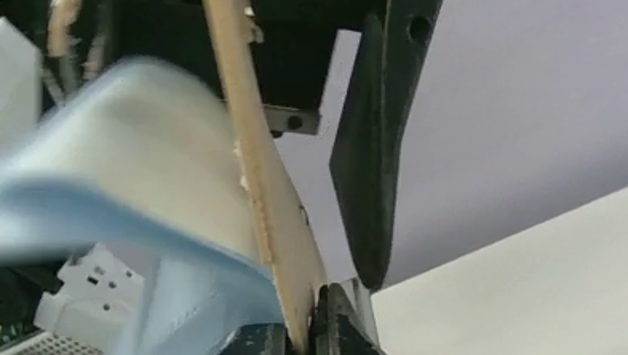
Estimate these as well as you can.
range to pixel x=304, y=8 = 234 mm.
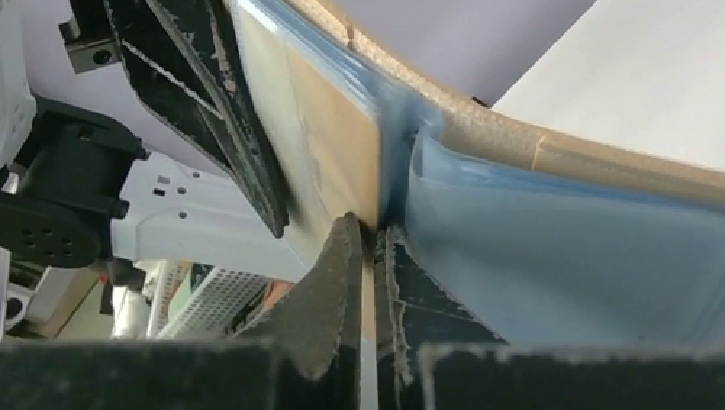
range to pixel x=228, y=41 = 164 mm.
